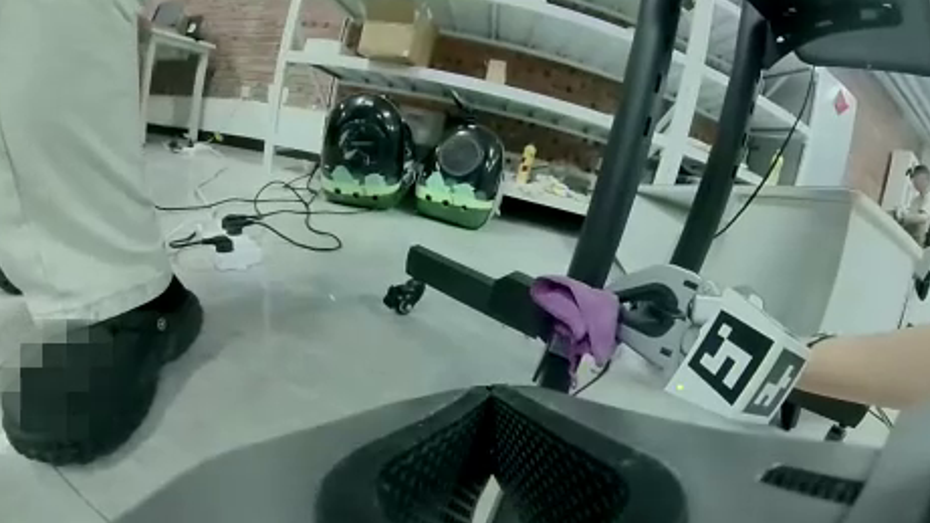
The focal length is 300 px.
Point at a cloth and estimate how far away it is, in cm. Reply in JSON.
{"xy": [588, 314], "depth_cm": 28.9}
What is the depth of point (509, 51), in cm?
174.8
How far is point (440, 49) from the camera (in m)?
1.746
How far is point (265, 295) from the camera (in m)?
0.450
